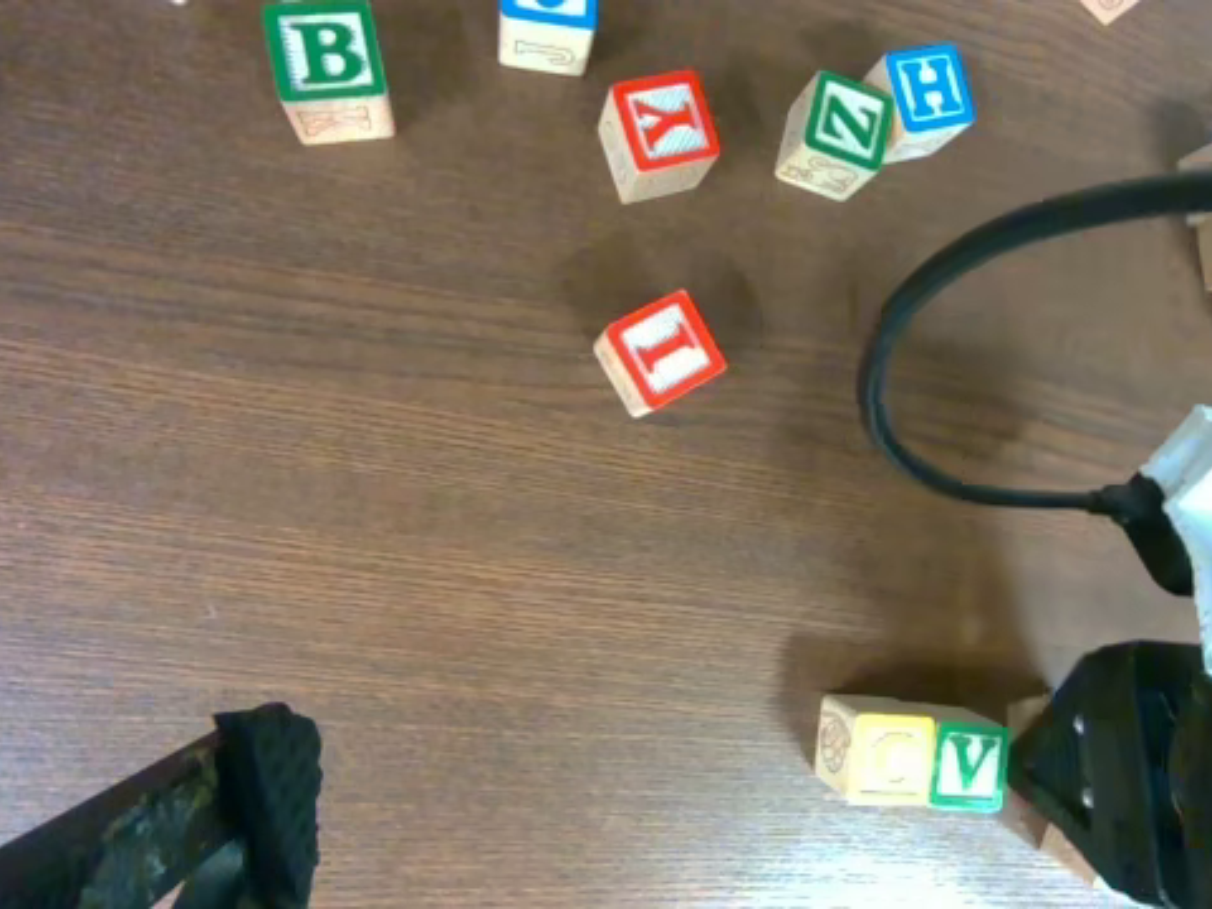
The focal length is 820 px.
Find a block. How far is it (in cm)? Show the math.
Position in the image: (655, 127)
Opposite edges: (641, 79), (675, 190)
Size in pixels = √((675 - 641)² + (190 - 79)²) = 116 px
Real size ≈ 3.7 cm
Depth = focal length × real size / size in pixels = 820 × 3.7 / 116 = 26.2 cm
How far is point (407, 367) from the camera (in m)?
0.271
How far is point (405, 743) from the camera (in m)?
0.264
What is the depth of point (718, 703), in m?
0.294
